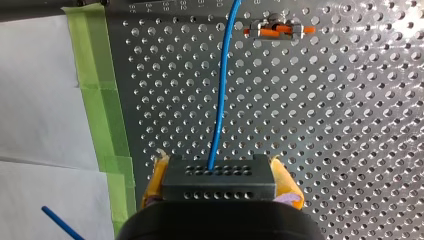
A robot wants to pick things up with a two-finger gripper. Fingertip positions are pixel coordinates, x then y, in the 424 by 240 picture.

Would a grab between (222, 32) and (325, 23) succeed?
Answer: Yes

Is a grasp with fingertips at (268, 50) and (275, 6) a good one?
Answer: Yes

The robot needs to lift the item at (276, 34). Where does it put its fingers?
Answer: [[270, 54], [274, 2]]

